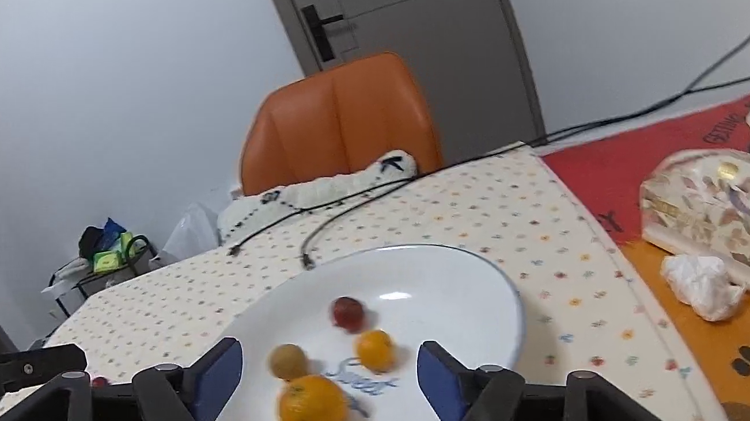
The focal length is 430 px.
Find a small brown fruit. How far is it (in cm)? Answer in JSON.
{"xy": [288, 361], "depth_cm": 26.8}
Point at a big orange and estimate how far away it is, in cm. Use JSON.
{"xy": [313, 409], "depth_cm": 21.2}
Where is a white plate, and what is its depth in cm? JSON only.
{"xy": [506, 291], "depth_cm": 22.7}
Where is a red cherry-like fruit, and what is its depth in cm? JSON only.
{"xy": [347, 312], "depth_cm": 29.3}
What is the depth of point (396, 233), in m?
0.420
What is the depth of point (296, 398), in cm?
21.7
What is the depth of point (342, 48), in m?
1.530
